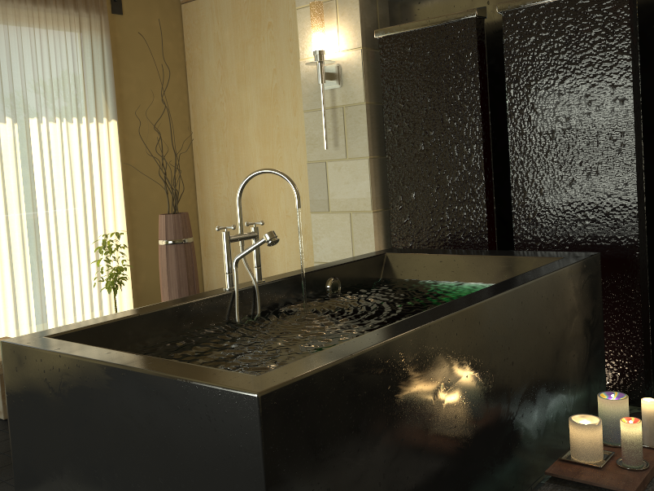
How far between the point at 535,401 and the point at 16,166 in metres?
3.31

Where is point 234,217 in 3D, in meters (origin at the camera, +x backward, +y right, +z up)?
(-5.30, -0.68, 0.21)

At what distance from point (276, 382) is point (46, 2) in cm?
384

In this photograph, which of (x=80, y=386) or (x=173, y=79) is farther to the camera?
(x=173, y=79)

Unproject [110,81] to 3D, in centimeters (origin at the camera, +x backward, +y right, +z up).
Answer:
(-485, -149, 112)

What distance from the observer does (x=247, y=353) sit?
2.24m

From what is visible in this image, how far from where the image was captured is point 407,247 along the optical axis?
4049mm

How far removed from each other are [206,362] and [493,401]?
0.91 meters

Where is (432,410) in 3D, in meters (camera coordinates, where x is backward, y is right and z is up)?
(-2.03, 0.29, -0.46)

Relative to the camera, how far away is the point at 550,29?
11.2ft

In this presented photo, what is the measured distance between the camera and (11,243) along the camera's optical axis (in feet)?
14.1

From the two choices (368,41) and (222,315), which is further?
(368,41)

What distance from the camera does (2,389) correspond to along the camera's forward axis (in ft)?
12.2

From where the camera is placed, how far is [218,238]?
17.8ft

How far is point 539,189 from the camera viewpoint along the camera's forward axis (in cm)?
355

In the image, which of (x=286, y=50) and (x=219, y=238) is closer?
(x=286, y=50)

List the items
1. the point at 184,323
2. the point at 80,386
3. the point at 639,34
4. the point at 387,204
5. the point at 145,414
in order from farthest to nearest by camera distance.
the point at 387,204, the point at 639,34, the point at 184,323, the point at 80,386, the point at 145,414

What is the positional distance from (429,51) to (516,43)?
18.9 inches

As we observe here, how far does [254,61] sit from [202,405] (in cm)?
378

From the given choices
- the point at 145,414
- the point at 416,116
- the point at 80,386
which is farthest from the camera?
the point at 416,116

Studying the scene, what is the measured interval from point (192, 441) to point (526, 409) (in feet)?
4.42

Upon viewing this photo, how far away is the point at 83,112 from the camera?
470cm

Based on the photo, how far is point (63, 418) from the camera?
1.96m
